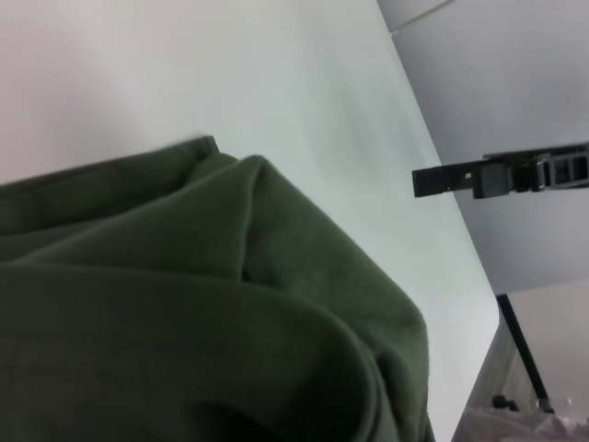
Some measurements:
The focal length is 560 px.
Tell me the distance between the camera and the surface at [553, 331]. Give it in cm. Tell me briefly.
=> The camera depth at the surface at [553, 331] is 258.8 cm.
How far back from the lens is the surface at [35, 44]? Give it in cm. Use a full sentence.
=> By my estimate, the surface at [35, 44] is 28.6 cm from the camera.
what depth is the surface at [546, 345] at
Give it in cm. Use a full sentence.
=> In this image, the depth of the surface at [546, 345] is roughly 263.9 cm.
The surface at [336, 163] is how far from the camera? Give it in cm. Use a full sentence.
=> The distance between the lens and the surface at [336, 163] is 49.1 cm.
